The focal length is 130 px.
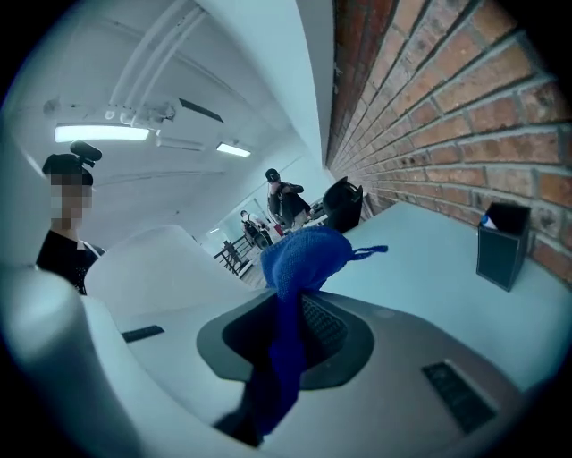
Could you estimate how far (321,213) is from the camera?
1.593 metres

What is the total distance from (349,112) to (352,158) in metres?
0.571

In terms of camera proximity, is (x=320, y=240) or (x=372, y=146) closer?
(x=320, y=240)

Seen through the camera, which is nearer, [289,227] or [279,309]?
[279,309]

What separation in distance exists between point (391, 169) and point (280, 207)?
141.0cm

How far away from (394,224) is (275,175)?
1.595 m

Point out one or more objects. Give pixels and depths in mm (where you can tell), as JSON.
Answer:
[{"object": "lamp shade", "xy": [153, 264]}, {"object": "cloth", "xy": [299, 255], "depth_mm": 104}]

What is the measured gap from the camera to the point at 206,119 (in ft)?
5.358

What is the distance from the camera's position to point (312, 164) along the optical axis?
421.0 cm

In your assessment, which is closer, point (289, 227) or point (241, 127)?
point (289, 227)

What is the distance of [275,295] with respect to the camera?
98mm

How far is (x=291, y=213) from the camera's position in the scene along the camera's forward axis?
1813mm

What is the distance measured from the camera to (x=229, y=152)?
3.046 metres

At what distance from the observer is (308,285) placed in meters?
0.104

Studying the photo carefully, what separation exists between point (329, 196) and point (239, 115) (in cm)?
296.1

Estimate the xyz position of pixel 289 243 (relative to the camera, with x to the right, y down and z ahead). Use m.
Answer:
(0.001, 0.016, 0.110)

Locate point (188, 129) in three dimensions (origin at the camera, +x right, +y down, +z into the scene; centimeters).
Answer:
(-154.0, -148.2, 154.9)

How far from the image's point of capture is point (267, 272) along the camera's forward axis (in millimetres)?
112
